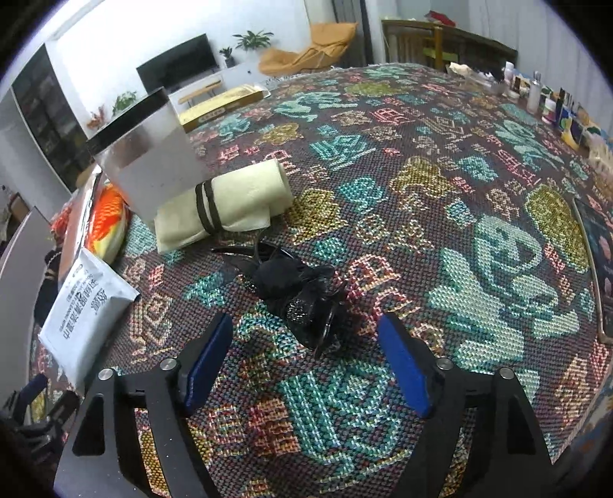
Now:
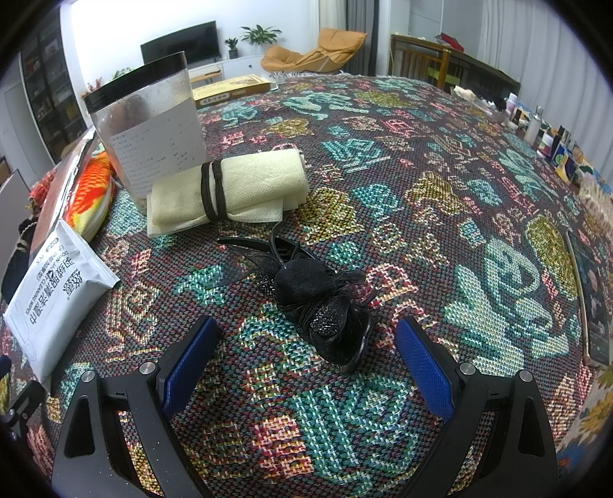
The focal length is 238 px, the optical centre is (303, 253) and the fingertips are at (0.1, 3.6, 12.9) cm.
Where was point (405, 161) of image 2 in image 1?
[391, 150]
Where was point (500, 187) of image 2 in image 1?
[496, 161]
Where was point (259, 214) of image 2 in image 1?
[249, 223]
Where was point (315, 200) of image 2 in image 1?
[302, 202]
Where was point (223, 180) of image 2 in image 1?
[214, 198]
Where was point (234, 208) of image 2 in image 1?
[227, 220]
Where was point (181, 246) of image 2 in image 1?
[188, 258]
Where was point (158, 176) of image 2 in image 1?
[161, 201]
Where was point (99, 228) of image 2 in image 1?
[118, 250]
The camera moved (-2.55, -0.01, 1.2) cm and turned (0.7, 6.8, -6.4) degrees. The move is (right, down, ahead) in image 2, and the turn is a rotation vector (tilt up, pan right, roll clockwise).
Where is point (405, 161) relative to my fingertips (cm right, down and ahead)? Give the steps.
Match in image 1: (391, 150)
Lens distortion: large, but it mostly cancels out here
Without the rotation = (391, 150) rotated by (-0.7, -6.8, 6.4) degrees = (370, 166)
Shift in x = 370 - 405 = -35 px
Pixels from centre = 370 - 303 = 67 px
Depth = (focal length * move right - pixels from centre * move ahead) / shift = (238 * (-2.55) - 67 * 1.2) / (-35) = (-606.9 - 80.4) / (-35) = -687.3 / (-35) = 19.6 cm
Right of the camera: about 9.6 cm
Down from the camera: about -8.6 cm
Offset = (right, down, depth) - fingertips = (9.6, -8.6, 19.6) - (0.1, 3.6, 12.9) = (9.5, -12.2, 6.7) cm
Between the fingers? no
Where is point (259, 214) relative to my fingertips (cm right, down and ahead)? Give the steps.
Match in image 1: (249, 223)
Lens distortion: small
Without the rotation = (249, 223) rotated by (-0.7, -6.8, 6.4) degrees = (222, 217)
Shift in x = 222 - 259 = -37 px
Pixels from centre = 222 - 303 = -81 px
Depth = (focal length * move right - pixels from centre * move ahead) / shift = (238 * (-2.55) - (-81) * 1.2) / (-37) = (-606.9 - (-97.2)) / (-37) = -509.7 / (-37) = 13.8 cm
Right of the camera = (x - centre x) * depth / focal length = (259 - 303) * 13.8 / 238 = -2.6 cm
Down from the camera = (y - centre y) * depth / focal length = (214 - 253) * 13.8 / 238 = -2.3 cm
Offset = (right, down, depth) - fingertips = (-2.6, -2.3, 13.8) - (0.1, 3.6, 12.9) = (-2.7, -5.9, 0.9) cm
Between the fingers? no
